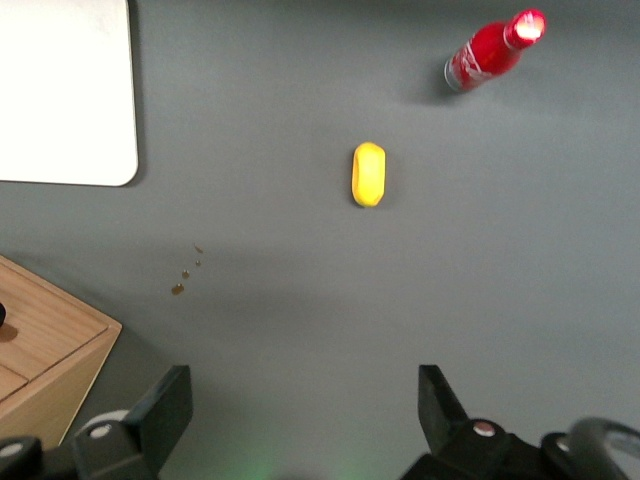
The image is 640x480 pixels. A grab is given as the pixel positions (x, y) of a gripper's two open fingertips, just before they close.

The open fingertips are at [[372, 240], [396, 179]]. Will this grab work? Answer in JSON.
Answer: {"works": false, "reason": "slips"}

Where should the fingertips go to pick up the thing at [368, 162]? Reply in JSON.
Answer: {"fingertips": [[345, 174], [390, 174]]}

